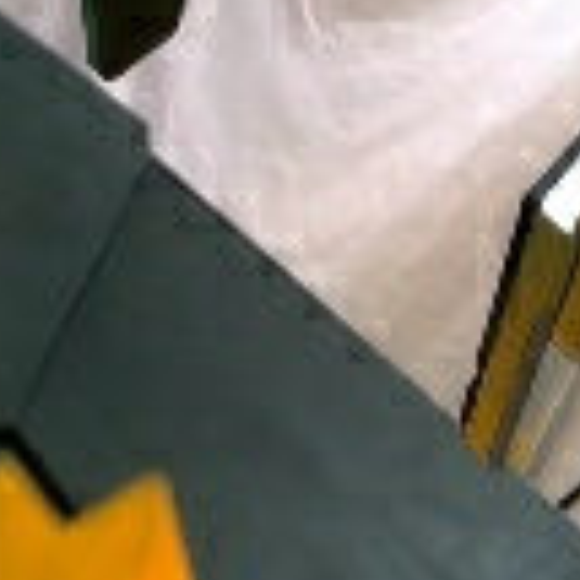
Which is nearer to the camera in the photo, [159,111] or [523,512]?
[523,512]

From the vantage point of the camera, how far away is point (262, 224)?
0.73m

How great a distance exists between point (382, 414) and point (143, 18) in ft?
1.27

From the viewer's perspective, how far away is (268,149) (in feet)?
2.47

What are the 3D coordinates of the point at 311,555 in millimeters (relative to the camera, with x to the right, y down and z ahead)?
(12, 108, 454)

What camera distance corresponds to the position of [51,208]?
1.814 feet

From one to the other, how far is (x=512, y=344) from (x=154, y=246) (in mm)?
486

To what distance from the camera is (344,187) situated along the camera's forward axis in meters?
0.70

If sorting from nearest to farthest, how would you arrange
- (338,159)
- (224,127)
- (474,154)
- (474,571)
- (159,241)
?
(474,571) → (159,241) → (474,154) → (338,159) → (224,127)

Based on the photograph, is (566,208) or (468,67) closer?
(566,208)

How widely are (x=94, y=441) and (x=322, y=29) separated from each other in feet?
1.25

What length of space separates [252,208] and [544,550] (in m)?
0.36

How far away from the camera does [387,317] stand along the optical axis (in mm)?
644

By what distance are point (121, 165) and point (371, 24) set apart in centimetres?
24.1

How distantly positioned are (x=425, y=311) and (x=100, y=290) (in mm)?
238

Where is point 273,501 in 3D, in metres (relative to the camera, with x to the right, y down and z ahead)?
(-0.009, 0.089, 0.474)

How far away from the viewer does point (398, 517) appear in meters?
0.47

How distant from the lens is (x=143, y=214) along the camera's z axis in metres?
0.61

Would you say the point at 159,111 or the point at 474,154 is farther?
the point at 159,111

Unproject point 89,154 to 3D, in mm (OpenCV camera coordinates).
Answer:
(-141, -71, 595)

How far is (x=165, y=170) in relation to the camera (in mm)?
652

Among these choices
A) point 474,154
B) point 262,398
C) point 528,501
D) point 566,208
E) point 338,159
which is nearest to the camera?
point 566,208

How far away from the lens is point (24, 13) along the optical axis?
915mm
